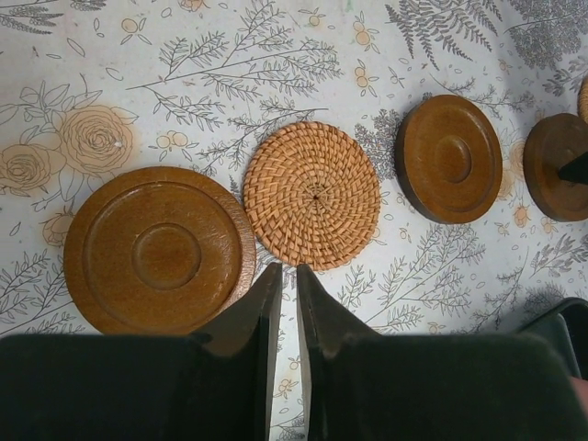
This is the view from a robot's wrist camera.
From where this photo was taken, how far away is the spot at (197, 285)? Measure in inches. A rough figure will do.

Approximately 9 inches

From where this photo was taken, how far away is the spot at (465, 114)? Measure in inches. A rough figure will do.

Approximately 12 inches

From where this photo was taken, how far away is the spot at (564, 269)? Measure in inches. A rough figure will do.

Approximately 14 inches

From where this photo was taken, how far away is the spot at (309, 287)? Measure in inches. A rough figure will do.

Approximately 4 inches

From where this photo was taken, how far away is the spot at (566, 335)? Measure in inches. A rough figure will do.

Approximately 14 inches

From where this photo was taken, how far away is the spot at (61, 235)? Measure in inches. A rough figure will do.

Approximately 8 inches

